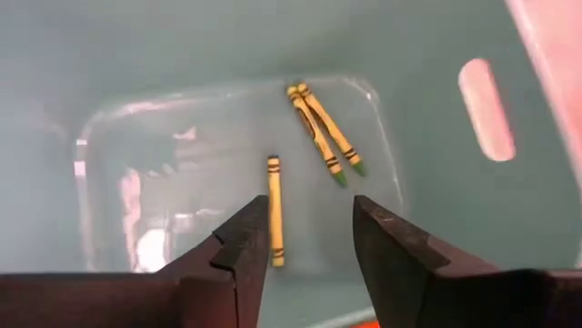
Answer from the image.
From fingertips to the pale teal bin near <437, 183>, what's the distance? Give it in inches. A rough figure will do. 6
